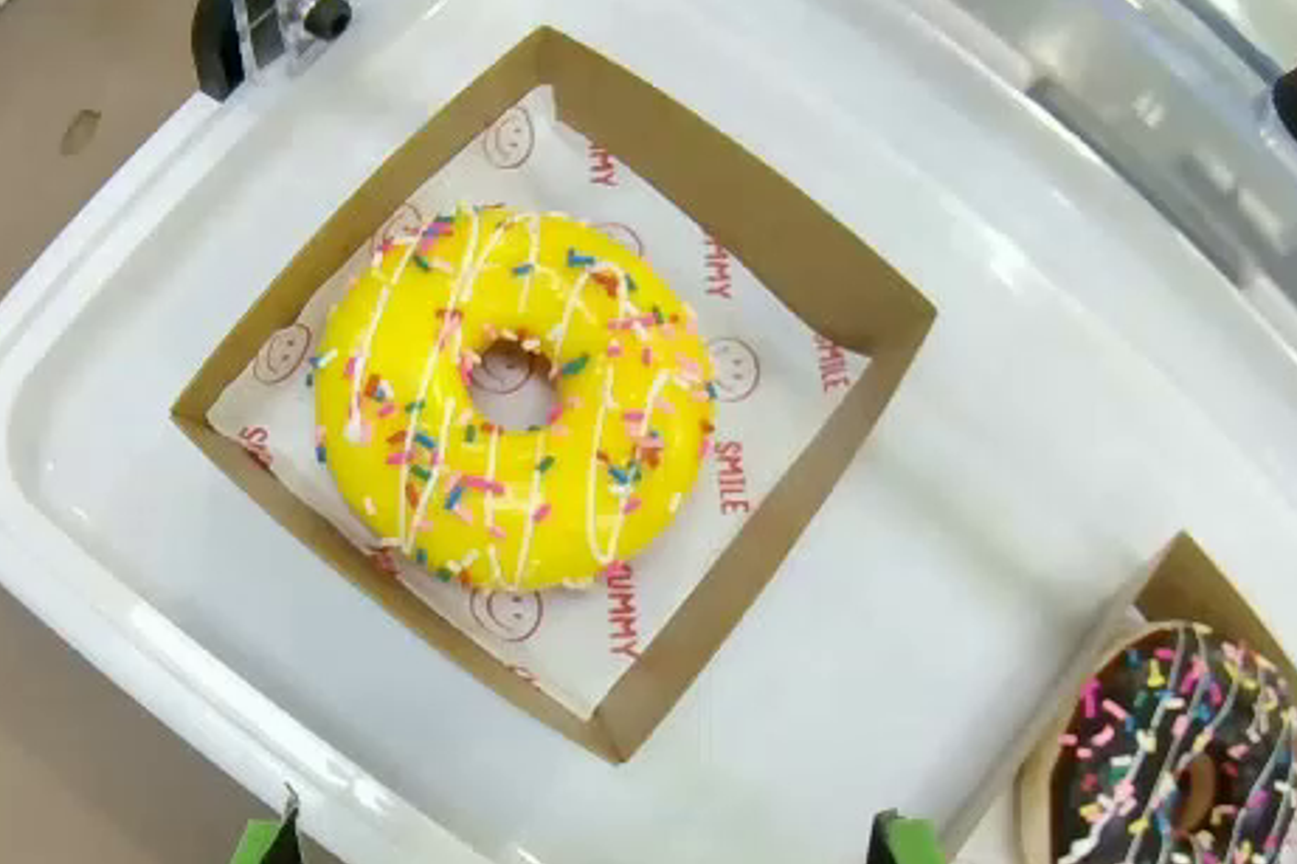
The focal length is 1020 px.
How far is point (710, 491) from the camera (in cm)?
25.3
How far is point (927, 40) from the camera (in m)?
0.280
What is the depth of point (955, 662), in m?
0.262
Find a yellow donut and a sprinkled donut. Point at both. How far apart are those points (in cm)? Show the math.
Yellow donut: at (496, 507), depth ≈ 21.8 cm
Sprinkled donut: at (1166, 797), depth ≈ 22.4 cm
Offset across the image ≈ 18.3 cm
Depth offset = 22.4 − 21.8 = 0.6 cm
Straight-line distance = √(offset across the image² + depth offset²) = √(18.3² + 0.6²) = 18.3 cm
